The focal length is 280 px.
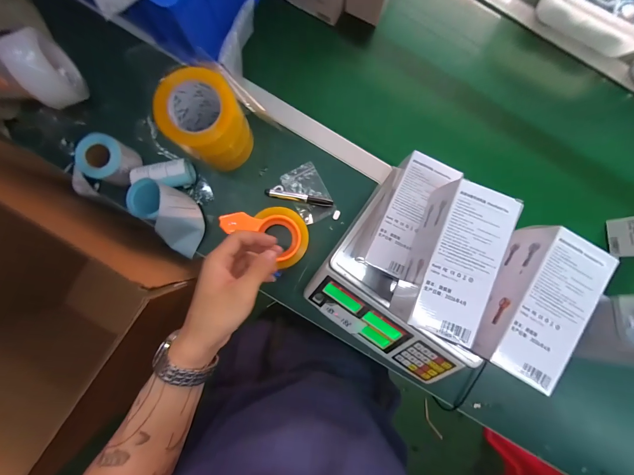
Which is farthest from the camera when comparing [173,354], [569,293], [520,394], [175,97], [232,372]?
[520,394]

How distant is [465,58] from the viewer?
0.58 metres

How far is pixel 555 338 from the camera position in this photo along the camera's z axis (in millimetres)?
291

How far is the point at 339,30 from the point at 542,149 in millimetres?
495

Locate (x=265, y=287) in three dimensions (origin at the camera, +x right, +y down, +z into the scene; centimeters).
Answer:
(-9.5, 9.3, 52.2)

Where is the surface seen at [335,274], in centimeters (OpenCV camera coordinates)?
(3.0, 5.9, 44.7)

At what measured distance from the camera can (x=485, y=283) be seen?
0.29 m

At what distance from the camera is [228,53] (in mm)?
489

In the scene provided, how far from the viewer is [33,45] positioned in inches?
17.10

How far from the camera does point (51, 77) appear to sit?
437mm

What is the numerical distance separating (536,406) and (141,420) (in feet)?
2.77

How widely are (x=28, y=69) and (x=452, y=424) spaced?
5.424 feet

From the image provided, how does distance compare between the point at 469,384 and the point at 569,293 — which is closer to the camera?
the point at 569,293

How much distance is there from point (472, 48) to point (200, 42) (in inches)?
20.96

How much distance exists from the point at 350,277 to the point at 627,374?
0.63 metres

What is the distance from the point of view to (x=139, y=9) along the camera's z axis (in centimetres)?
44.0

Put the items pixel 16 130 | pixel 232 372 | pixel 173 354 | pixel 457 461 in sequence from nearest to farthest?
pixel 173 354 < pixel 232 372 < pixel 16 130 < pixel 457 461

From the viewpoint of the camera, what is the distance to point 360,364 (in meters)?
0.49

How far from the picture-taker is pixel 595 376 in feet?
2.01

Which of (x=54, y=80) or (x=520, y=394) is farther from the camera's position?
(x=520, y=394)

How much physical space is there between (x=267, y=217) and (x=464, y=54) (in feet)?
1.74

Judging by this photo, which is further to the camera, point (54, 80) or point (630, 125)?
point (630, 125)

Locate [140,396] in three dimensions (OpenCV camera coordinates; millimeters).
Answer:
(-167, 151, 266)
